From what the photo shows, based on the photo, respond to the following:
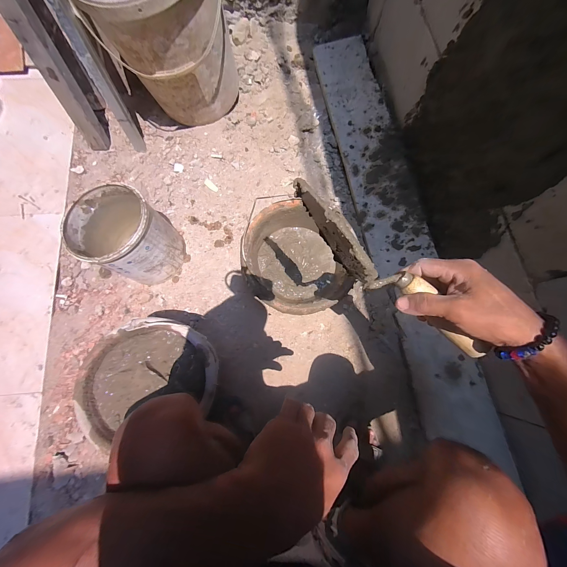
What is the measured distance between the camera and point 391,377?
607 mm

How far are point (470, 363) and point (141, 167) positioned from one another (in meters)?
1.05

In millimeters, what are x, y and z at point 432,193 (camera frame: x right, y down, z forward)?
(394, -240, 646)

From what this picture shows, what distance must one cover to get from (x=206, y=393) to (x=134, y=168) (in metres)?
0.70

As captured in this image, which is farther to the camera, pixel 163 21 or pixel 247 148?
pixel 247 148

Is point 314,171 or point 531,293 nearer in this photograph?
point 531,293

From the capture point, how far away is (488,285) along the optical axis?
23.0 centimetres

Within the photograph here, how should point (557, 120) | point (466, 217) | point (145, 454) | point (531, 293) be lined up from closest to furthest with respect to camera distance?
point (145, 454) → point (557, 120) → point (531, 293) → point (466, 217)

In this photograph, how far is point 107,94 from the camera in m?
0.61

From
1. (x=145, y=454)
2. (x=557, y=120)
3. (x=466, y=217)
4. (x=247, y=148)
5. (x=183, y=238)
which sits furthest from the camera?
(x=247, y=148)

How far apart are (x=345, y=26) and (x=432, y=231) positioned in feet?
2.55

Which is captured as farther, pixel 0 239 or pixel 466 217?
pixel 0 239

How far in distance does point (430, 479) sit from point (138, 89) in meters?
1.16

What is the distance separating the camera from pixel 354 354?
2.040 feet

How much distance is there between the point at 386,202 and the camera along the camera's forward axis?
0.71 meters

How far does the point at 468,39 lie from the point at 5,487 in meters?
1.40

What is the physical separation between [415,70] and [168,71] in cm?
62.8

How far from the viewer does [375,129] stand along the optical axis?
755 millimetres

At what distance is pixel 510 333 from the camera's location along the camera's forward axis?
8.65 inches

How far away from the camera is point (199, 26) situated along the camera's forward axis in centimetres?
52.7

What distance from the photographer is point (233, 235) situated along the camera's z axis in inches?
27.24

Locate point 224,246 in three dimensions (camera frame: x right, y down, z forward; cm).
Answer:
(-16.5, -10.3, 68.1)

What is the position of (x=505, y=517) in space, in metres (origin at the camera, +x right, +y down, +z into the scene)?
(0.188, 0.198, 0.206)
